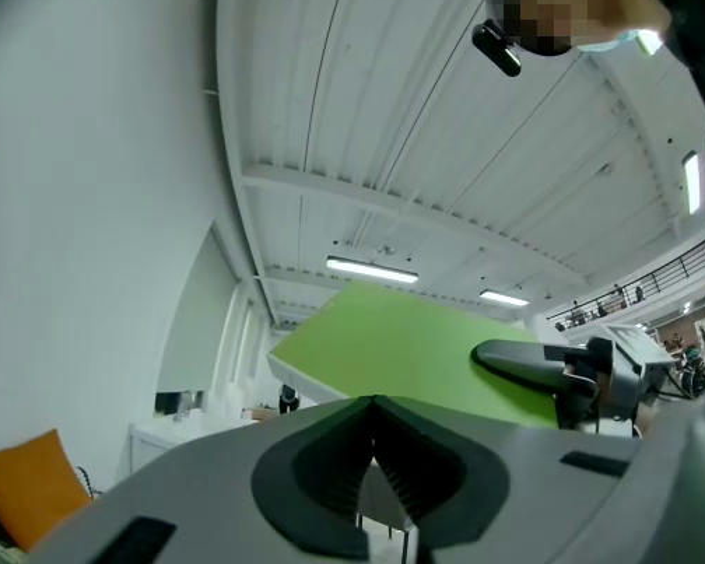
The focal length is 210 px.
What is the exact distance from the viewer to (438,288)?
12.280 feet

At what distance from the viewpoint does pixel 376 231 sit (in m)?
2.50

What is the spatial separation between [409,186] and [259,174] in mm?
1367

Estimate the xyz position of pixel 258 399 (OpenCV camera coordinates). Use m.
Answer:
(-2.271, 2.735, 4.357)

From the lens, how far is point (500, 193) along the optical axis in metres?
1.74

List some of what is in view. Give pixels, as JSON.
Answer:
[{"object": "book", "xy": [400, 356]}]

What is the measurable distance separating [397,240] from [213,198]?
2.04 metres

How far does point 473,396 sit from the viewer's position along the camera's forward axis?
13.8 cm

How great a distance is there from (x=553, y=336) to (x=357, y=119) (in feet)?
19.50

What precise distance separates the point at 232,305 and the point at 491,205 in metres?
3.67

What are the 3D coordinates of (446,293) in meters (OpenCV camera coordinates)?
(1.836, 0.207, 3.847)

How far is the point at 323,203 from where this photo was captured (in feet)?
7.17

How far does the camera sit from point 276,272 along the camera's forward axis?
347.3 cm

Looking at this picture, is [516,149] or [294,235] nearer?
[516,149]

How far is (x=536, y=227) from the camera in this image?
2.01m

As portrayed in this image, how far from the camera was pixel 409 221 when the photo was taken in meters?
1.98

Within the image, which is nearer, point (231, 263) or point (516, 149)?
point (516, 149)

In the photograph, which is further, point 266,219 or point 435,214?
point 266,219
